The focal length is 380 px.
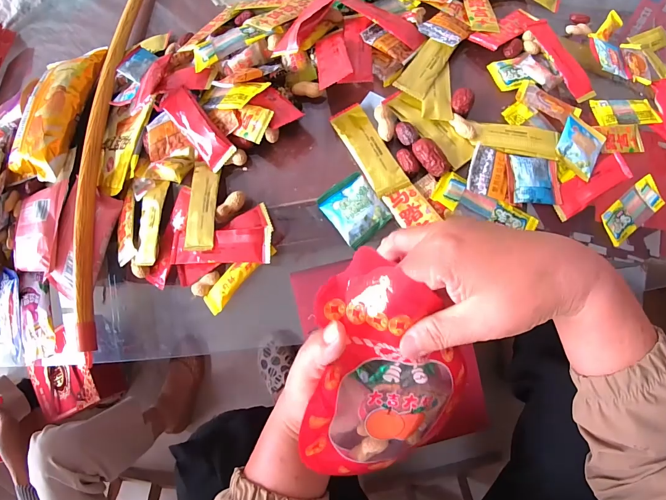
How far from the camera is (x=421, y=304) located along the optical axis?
0.225 m

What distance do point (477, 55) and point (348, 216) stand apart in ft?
0.770

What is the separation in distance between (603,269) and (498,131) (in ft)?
0.622

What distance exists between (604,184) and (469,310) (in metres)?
0.245

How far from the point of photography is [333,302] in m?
0.238

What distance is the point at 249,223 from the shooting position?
356 millimetres

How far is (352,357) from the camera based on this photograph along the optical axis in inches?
9.79

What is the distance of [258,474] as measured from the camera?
277mm

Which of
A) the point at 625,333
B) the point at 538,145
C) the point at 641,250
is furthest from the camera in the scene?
the point at 641,250

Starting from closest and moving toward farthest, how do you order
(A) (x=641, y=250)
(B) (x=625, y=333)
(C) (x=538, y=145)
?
1. (B) (x=625, y=333)
2. (C) (x=538, y=145)
3. (A) (x=641, y=250)

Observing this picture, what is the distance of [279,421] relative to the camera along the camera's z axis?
10.98 inches

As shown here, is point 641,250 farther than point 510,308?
Yes

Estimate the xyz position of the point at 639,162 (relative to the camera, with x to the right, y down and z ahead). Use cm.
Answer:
(68.6, -22.8, 65.2)

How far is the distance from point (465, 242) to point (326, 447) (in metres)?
0.185

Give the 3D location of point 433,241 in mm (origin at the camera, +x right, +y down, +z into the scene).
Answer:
(57, -5, 213)

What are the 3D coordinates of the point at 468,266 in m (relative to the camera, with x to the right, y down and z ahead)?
(0.074, 0.008, 0.200)

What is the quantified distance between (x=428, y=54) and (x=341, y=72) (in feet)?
0.348

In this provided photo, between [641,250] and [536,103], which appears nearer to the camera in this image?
[536,103]

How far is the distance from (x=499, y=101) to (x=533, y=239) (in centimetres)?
22.0

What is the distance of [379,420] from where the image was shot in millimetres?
265

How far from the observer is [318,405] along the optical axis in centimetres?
23.8

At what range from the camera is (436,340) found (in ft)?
0.713

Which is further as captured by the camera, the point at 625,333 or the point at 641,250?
the point at 641,250
